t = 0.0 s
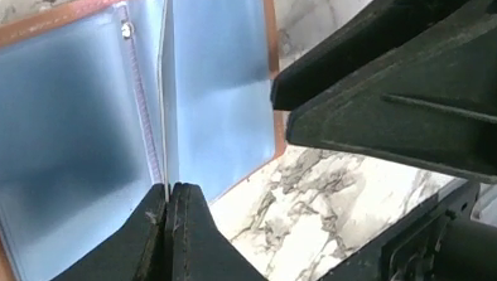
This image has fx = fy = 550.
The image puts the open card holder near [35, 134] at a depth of 16cm.
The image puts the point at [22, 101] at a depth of 16cm.
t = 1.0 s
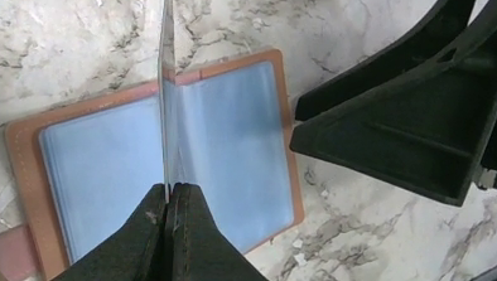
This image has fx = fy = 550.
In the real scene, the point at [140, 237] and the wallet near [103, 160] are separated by 14cm, point to point.
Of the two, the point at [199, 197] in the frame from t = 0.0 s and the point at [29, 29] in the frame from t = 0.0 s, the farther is the point at [29, 29] in the frame from t = 0.0 s.
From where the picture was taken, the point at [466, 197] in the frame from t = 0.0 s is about 54cm away.
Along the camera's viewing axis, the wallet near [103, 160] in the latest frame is 23cm out.
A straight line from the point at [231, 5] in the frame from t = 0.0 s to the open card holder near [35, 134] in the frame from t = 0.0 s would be 10cm long.
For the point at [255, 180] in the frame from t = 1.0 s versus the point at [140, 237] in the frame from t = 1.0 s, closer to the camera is the point at [140, 237] in the frame from t = 1.0 s.
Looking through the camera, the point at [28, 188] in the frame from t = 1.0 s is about 21cm away.
